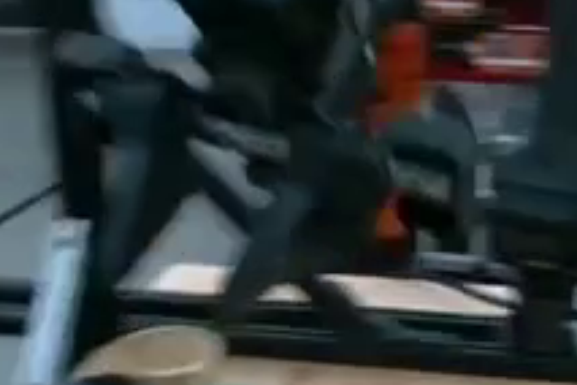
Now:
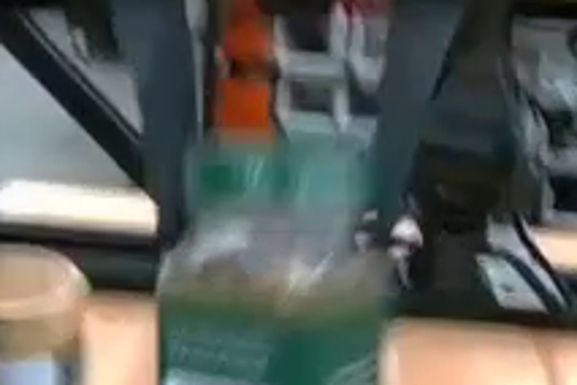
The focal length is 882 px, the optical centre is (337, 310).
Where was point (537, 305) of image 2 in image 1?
out of view
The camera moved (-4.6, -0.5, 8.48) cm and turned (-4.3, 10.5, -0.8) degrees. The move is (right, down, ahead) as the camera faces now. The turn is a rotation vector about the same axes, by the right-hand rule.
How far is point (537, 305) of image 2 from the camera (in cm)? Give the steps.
Same point in image 1: out of view, so can't triangulate
Estimated depth ~ 61.9 cm
